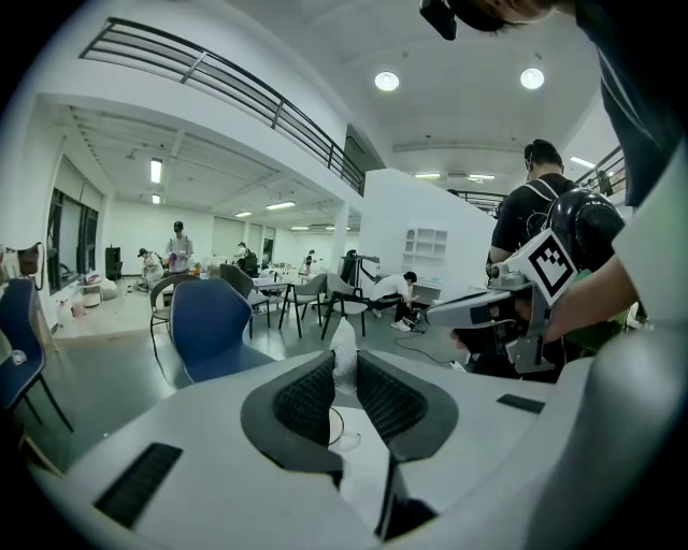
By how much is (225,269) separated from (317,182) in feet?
8.820

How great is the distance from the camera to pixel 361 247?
16.492ft

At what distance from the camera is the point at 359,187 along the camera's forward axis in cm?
534.6

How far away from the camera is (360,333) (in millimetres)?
2439

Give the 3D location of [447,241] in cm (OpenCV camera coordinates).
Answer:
(269.1, -77.3, 378.3)

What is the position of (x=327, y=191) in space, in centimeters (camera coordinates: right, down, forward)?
(-41.0, -191.2, 367.9)

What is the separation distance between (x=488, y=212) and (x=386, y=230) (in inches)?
182.73

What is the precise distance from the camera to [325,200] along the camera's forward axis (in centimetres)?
501.6

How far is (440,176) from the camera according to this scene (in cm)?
742.4

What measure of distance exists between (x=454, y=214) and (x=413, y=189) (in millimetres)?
1343

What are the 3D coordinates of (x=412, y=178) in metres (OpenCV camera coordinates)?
(1.992, -2.706, 4.197)

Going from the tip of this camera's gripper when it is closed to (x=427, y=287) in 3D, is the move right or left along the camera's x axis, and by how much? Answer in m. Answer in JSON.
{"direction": "right", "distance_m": 2.016}

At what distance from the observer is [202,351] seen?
25.87 inches

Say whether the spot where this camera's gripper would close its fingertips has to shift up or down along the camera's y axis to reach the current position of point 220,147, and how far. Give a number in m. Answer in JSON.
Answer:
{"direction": "up", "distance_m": 2.263}

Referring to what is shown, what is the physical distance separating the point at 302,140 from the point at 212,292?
364.0cm

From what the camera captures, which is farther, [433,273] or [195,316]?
[433,273]

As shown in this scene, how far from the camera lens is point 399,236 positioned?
173.50 inches

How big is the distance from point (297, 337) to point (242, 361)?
134.8 centimetres

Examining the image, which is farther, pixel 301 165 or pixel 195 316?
pixel 301 165

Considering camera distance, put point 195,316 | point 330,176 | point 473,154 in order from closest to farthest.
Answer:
point 195,316
point 330,176
point 473,154

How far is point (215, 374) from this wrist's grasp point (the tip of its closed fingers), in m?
0.966

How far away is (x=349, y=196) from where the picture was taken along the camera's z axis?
442.6cm

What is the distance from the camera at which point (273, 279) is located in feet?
9.315

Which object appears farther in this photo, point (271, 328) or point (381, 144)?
point (381, 144)

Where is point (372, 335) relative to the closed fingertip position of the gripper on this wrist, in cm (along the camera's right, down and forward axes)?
(42.8, 95.7, 228.7)

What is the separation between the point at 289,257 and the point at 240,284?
20.504 feet

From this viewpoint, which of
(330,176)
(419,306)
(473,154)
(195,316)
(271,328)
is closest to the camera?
(195,316)
